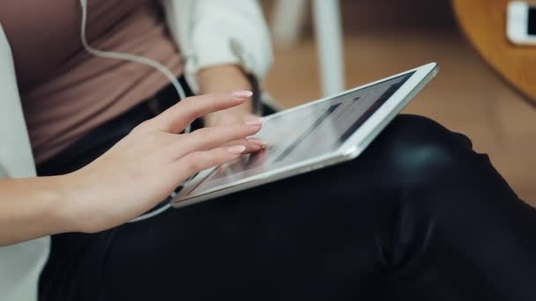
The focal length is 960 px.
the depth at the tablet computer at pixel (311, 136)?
Roughly 79.1 cm
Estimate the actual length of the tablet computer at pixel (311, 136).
Roughly 24.0 cm
